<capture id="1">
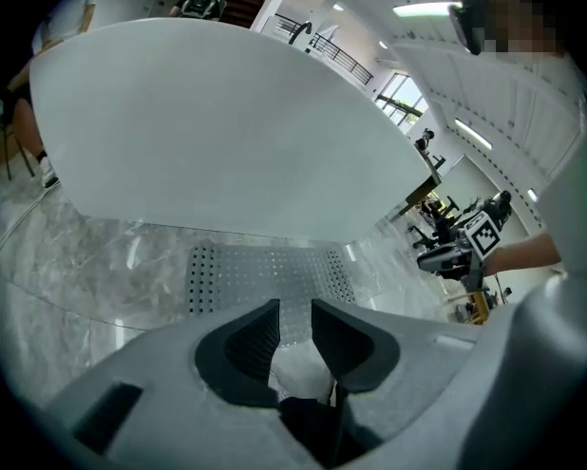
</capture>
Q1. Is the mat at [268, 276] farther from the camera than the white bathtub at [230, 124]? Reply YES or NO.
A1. YES

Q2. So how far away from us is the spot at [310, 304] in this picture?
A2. ~0.52 m

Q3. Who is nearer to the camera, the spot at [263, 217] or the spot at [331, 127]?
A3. The spot at [331, 127]

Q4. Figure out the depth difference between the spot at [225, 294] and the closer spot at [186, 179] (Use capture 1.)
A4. ~0.10 m

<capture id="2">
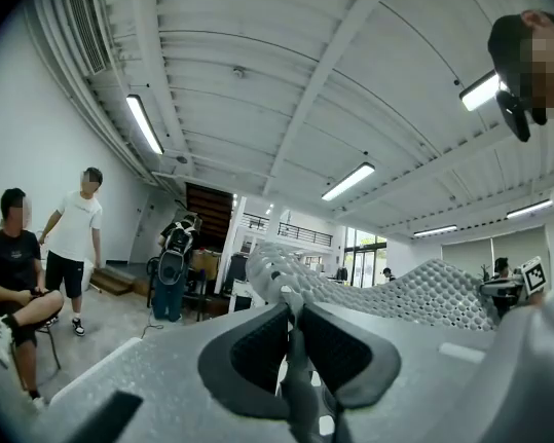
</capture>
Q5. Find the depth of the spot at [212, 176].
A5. ~3.42 m

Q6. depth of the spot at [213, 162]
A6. ~3.08 m

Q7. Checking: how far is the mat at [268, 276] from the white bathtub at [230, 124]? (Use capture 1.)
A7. ~0.47 m

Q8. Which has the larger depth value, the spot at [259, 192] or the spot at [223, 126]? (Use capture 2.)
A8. The spot at [259, 192]

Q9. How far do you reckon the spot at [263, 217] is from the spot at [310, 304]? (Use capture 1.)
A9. ~0.37 m

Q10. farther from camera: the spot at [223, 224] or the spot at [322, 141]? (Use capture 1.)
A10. The spot at [223, 224]

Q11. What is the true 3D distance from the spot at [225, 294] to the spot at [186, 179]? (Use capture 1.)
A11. ~0.35 m

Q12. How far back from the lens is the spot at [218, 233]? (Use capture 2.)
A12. ~4.51 m

